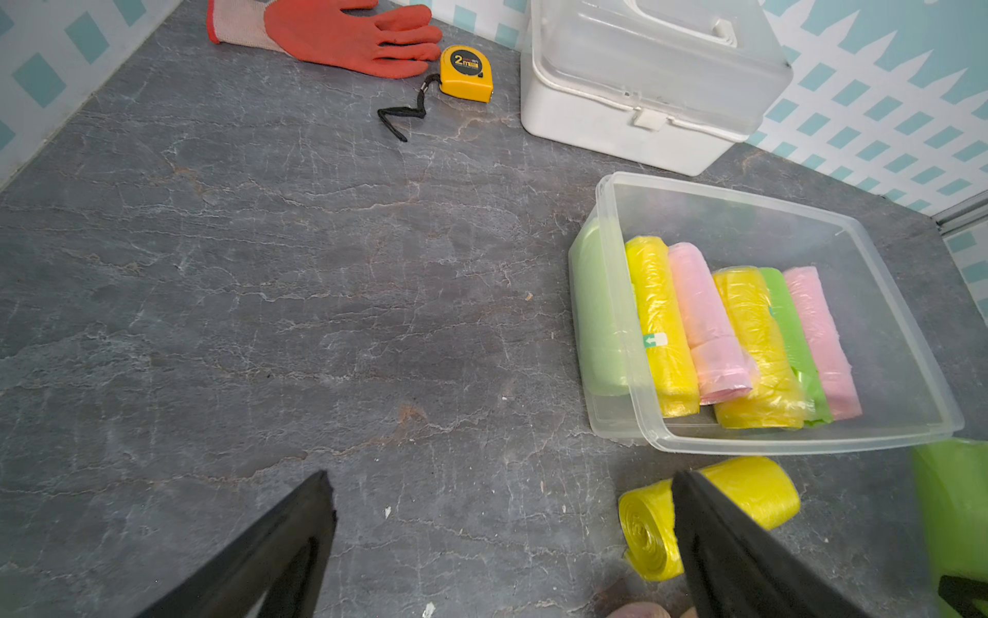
> How far away from the fingertips is the yellow roll at [759, 490]?
0.263 meters
> Does reaching the storage box at [749, 213] mean moving the hand left or right?
Right
> Along the gripper's forward direction, how far do the fingertips have left to the storage box at [749, 213]?
0.259 meters
> How much do the fingers need to go left or right to get in line with the white case at [615, 122]?
Right: 0.128 meters
